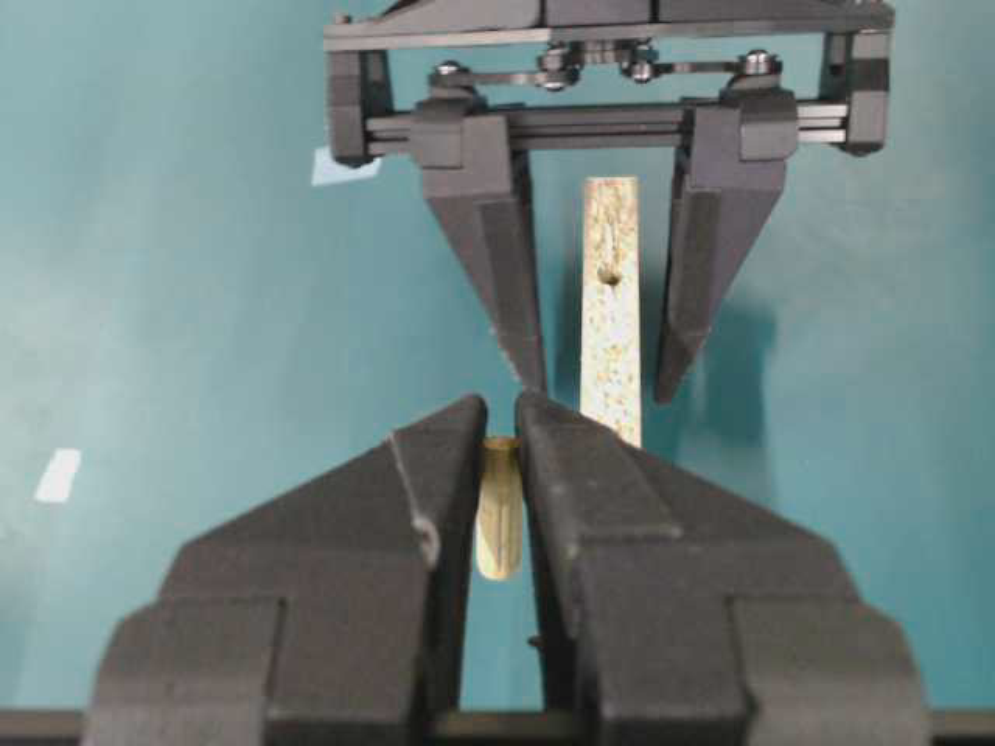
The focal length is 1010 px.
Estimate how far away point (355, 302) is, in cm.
34.1
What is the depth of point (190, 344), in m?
0.34
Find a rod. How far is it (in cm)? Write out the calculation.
Position in the image: (498, 530)
Opposite edges: (498, 437), (498, 580)
Size in the image = 580 − 437 = 143 px
True size ≈ 2.1 cm
Distance from the camera = focal length × true size ÷ size in the image = 1010 × 2.1 ÷ 143 = 14.8 cm
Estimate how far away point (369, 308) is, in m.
0.34
